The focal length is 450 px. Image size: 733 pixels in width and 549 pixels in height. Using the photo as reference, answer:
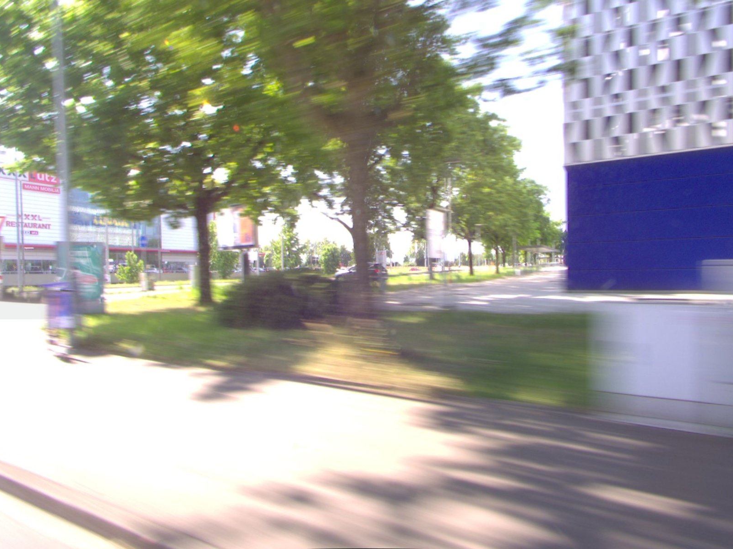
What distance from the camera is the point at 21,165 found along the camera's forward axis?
50.7 feet

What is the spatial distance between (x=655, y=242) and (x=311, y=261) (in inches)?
490

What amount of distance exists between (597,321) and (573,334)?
1.21 meters

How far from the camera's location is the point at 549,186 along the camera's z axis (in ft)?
180

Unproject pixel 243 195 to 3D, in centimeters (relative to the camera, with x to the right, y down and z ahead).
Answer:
(-463, -285, 1686)

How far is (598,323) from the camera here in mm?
9099

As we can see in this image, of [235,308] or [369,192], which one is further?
[235,308]

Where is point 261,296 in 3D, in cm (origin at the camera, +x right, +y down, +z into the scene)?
(-242, 50, 1038)

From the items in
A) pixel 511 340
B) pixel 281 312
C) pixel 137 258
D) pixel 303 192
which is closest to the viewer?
pixel 511 340

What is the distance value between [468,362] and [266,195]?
18322mm

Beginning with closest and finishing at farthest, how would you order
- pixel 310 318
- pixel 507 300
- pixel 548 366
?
pixel 548 366 → pixel 310 318 → pixel 507 300

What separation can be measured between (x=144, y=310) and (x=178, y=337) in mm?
8054

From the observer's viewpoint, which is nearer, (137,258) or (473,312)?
(473,312)

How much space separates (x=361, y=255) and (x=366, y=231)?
0.31 m

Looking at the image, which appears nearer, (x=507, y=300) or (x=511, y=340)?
(x=511, y=340)

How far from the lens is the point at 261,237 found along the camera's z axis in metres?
29.2

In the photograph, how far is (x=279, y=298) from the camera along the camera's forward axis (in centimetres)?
1031

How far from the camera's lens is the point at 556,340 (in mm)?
7670

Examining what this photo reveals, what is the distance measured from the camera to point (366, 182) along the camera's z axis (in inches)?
244

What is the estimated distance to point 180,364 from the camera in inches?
273

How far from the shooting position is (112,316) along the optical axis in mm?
13499

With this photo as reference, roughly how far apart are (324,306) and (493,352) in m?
5.09

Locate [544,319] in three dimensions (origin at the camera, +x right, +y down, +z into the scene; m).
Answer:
(3.99, 0.97, 10.14)
